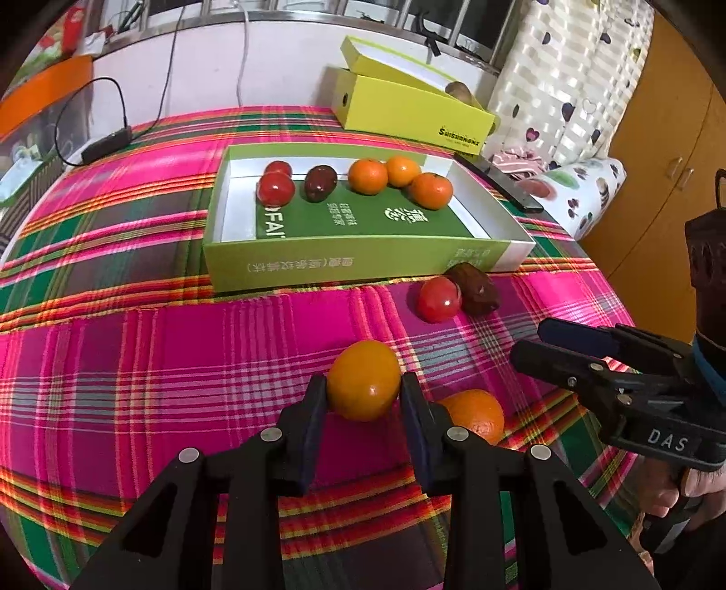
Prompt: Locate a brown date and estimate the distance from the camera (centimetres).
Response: x=474, y=287, 17.3 centimeters

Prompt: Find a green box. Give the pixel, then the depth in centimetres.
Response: x=363, y=266, 16.6 centimeters

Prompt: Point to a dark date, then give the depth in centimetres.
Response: x=320, y=183, 21.0 centimeters

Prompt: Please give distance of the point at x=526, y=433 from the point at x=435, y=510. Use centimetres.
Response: Just about 7.5 centimeters.

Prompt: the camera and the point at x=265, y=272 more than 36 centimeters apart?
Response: No.

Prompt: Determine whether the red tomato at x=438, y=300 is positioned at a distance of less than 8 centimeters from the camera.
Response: No.

